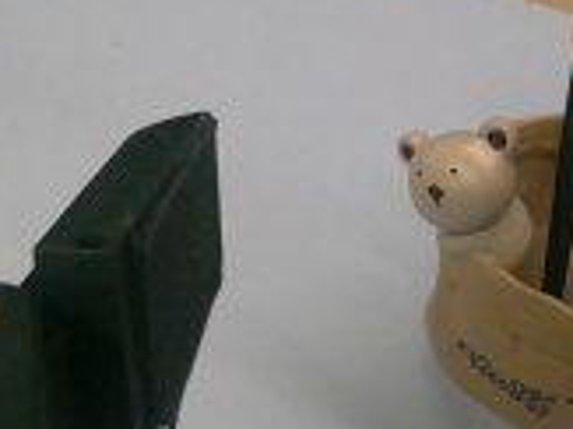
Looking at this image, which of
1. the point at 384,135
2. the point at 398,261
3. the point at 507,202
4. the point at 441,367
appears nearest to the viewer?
the point at 507,202

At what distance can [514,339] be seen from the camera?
0.20 metres

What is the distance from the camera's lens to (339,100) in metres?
0.36

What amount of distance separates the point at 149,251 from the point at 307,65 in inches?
12.35

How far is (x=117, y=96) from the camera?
387mm

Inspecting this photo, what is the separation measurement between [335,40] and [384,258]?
0.462 ft

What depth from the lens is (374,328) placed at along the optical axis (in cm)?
27.6

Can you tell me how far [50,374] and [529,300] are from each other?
0.14 m

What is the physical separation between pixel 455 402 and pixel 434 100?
0.489 ft

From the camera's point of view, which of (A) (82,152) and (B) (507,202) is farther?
(A) (82,152)

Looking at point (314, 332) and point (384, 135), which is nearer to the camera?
point (314, 332)

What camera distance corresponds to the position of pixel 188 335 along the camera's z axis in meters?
0.09

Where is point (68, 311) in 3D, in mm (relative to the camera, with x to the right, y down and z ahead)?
(-20, 9, 74)

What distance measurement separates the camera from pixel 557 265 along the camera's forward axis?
0.21 metres

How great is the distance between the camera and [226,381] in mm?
275

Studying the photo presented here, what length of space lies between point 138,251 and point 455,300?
157 millimetres

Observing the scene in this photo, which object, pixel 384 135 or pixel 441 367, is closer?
pixel 441 367

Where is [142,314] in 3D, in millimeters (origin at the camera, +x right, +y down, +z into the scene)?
(-13, 9, 76)

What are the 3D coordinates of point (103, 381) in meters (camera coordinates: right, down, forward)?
(-0.017, 0.016, 0.076)

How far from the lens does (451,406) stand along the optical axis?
25.2 centimetres

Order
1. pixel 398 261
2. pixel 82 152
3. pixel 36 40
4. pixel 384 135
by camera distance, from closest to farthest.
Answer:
pixel 398 261
pixel 384 135
pixel 82 152
pixel 36 40

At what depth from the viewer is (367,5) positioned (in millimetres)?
402

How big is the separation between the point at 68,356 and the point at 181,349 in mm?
16
